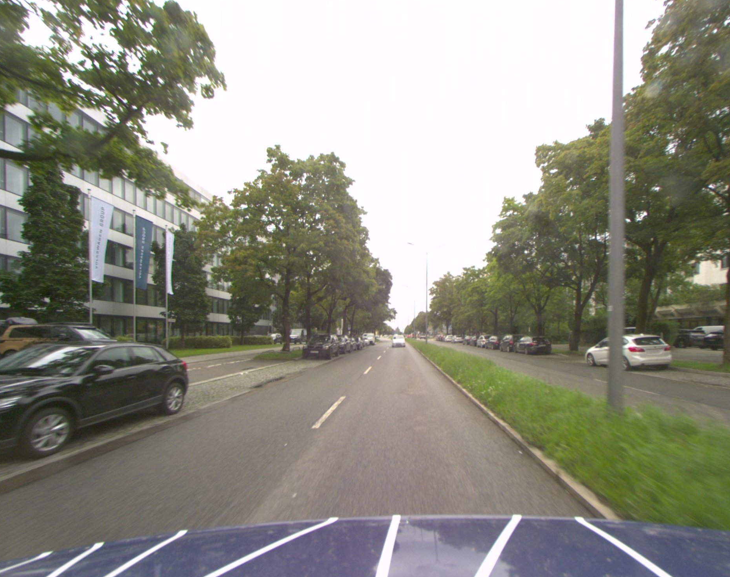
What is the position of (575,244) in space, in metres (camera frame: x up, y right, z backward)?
(3.50, 16.98, -27.74)

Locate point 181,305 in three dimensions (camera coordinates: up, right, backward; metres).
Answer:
(-1.79, -16.87, -35.27)

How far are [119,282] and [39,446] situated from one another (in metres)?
35.3

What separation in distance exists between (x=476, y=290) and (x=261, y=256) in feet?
104

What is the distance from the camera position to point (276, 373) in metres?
16.0

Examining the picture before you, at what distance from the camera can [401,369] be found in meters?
16.2

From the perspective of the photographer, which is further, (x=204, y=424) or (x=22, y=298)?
(x=22, y=298)

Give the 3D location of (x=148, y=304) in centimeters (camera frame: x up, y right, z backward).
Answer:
(-187, -2129, -3790)

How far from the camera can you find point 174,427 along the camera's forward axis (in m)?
7.05

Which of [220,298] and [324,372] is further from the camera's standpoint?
[220,298]

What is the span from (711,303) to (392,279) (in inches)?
1301

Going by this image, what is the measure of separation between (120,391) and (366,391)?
5.88m

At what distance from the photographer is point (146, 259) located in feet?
90.5

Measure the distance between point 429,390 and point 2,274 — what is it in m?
25.0

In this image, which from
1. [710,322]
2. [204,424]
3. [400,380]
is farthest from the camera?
[710,322]

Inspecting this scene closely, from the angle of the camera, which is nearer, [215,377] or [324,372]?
[215,377]

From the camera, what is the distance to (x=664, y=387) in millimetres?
9849

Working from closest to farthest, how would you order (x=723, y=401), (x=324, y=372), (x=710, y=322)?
(x=723, y=401) < (x=324, y=372) < (x=710, y=322)

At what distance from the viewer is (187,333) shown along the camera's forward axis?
44.4m

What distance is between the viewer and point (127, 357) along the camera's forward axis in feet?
22.4

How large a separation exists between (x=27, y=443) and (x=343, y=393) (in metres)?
6.66

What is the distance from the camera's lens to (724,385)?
10165mm

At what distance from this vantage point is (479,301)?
44.5 meters
